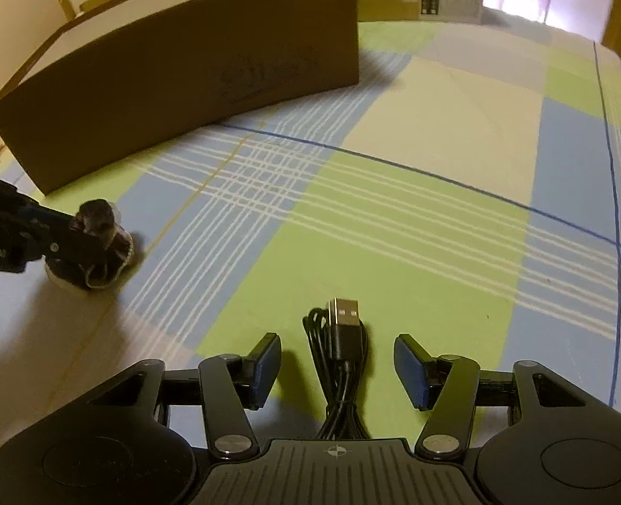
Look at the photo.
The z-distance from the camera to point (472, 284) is 0.187 m.
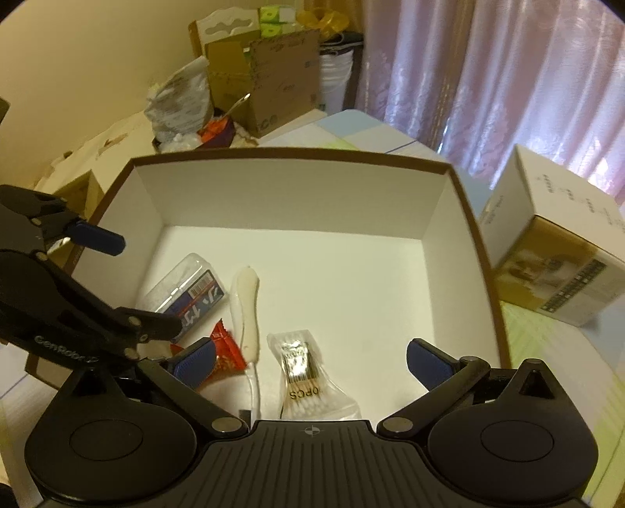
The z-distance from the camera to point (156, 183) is 0.293 m.
